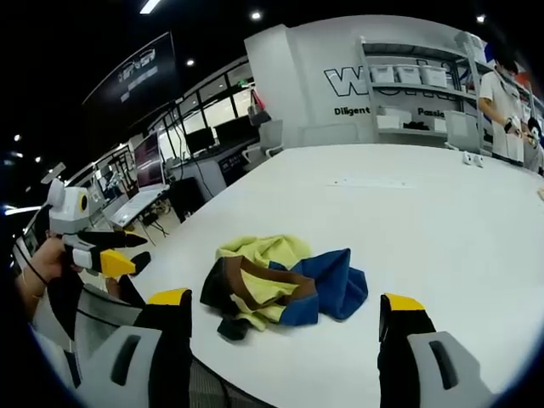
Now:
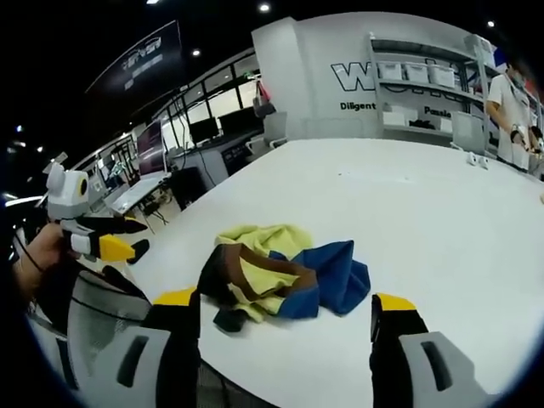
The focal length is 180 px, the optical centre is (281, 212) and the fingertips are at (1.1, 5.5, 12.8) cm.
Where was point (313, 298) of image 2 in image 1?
[312, 306]
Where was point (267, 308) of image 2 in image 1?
[269, 317]
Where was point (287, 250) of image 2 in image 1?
[286, 260]
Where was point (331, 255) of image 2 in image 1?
[328, 263]
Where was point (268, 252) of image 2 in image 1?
[267, 262]
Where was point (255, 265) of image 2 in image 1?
[256, 276]
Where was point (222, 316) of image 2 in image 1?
[225, 325]
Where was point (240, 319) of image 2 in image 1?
[243, 327]
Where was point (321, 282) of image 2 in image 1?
[320, 290]
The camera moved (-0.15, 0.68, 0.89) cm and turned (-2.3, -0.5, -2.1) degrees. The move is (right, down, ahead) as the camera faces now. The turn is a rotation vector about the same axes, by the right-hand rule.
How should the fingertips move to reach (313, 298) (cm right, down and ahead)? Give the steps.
Same point in image 1: (312, 306)
Lens distortion: too large to triangulate
Depth by eye ≈ 21.2 cm
Right of the camera ≈ 4.1 cm
Down from the camera ≈ 11.1 cm
From the fingertips = (right, down, depth) - fingertips = (4.1, 11.1, 21.2) - (1.1, 5.5, 12.8) = (3.0, 5.6, 8.4) cm
Between the fingers? no
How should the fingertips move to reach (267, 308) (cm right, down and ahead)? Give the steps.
Same point in image 1: (269, 317)
Lens distortion: too large to triangulate
Depth by eye ≈ 20.7 cm
Right of the camera ≈ -1.8 cm
Down from the camera ≈ 12.4 cm
From the fingertips = (right, down, depth) - fingertips = (-1.8, 12.4, 20.7) - (1.1, 5.5, 12.8) = (-2.9, 6.9, 7.9) cm
Between the fingers? no
